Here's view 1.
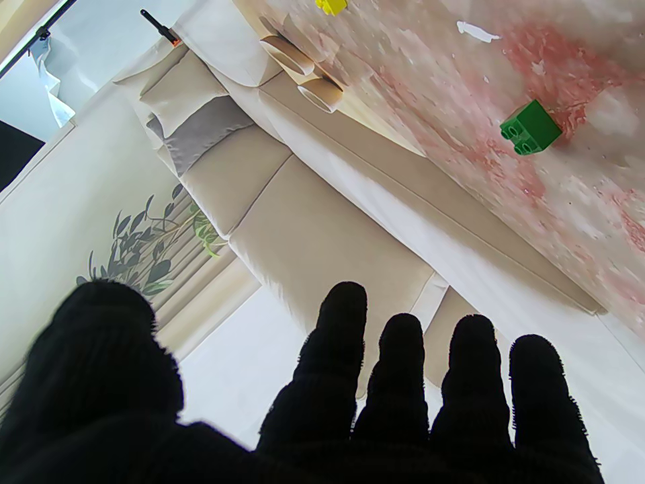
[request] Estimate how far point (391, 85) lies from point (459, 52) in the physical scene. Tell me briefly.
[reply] Between point (459, 52) and point (391, 85), the distance is 0.192 meters.
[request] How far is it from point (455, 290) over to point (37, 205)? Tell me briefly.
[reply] Point (455, 290) and point (37, 205) sit about 1.025 meters from each other.
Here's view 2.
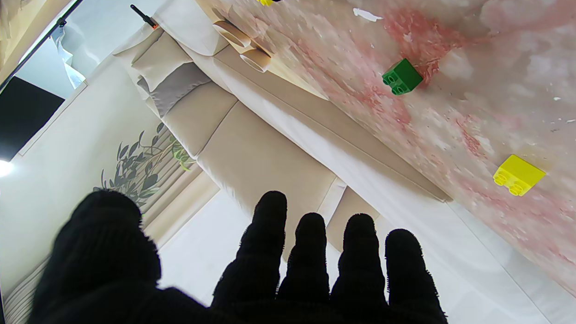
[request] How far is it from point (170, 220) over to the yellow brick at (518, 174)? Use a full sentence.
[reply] distance from point (170, 220) to the yellow brick at (518, 174) is roughly 0.692 meters
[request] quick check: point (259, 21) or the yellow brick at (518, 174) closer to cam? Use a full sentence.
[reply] Of point (259, 21) and the yellow brick at (518, 174), the shallower in depth is the yellow brick at (518, 174).
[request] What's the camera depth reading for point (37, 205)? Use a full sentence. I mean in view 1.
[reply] Relative to the camera, point (37, 205) sits at a depth of 0.998 meters.
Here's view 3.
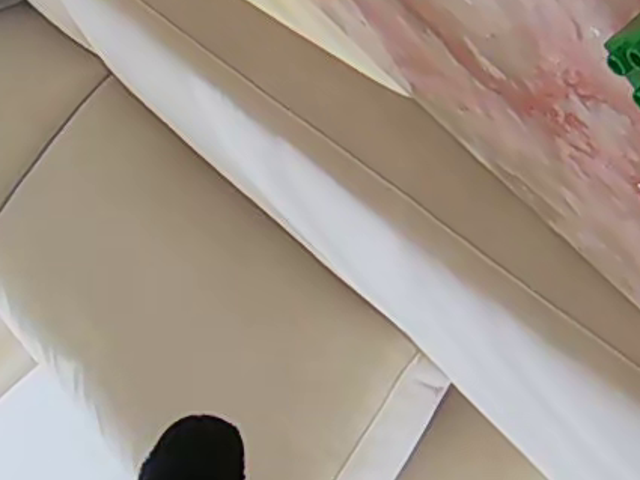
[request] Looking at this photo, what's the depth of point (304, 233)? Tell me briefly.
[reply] The range from the camera to point (304, 233) is 0.624 meters.
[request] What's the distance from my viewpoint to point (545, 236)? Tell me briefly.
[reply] Point (545, 236) appears at a camera distance of 0.581 meters.
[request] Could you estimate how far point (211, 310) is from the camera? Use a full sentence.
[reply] Judging by eye, point (211, 310) is 0.616 meters from the camera.
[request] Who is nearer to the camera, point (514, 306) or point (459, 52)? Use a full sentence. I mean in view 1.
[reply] Of point (514, 306) and point (459, 52), the lower depth value goes to point (459, 52).
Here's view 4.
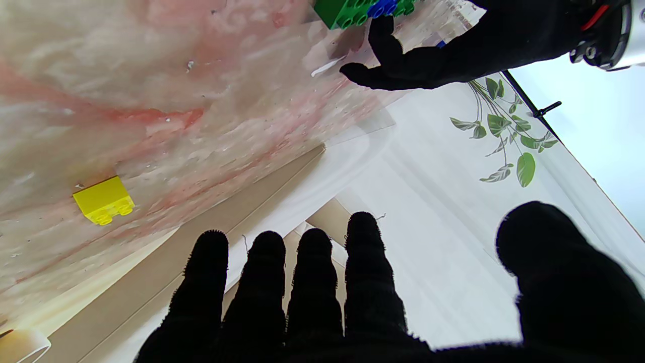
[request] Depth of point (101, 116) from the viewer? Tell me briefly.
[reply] Point (101, 116) sits 0.152 meters from the camera.
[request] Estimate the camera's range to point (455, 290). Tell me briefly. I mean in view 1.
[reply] The camera depth at point (455, 290) is 0.516 meters.
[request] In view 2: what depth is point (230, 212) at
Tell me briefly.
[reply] The z-distance from the camera to point (230, 212) is 0.635 meters.
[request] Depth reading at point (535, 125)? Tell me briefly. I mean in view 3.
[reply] From the lens, point (535, 125) is about 0.464 meters away.
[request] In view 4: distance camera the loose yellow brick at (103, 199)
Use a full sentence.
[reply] The loose yellow brick at (103, 199) has a depth from the camera of 0.209 meters.
